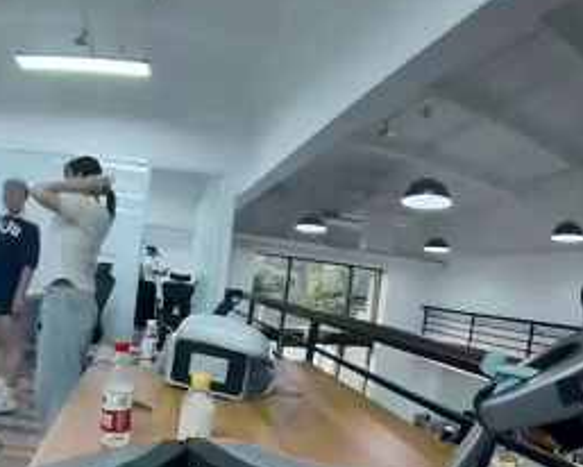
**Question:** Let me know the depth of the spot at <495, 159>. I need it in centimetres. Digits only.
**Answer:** 554.1

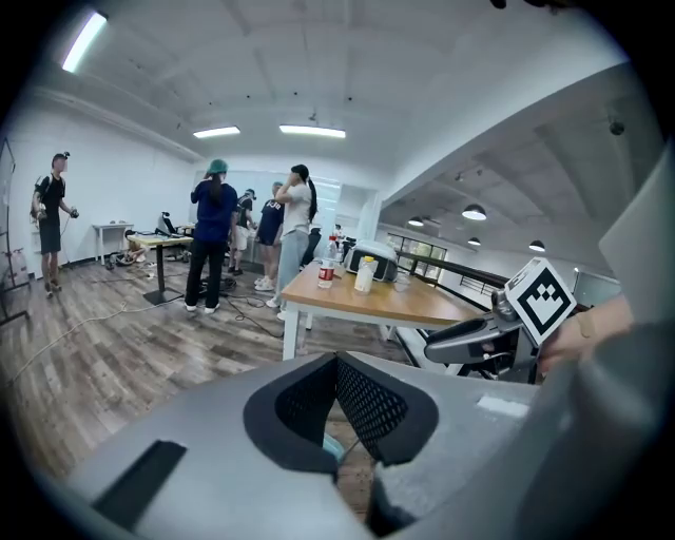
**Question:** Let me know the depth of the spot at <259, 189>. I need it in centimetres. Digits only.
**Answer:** 356.6

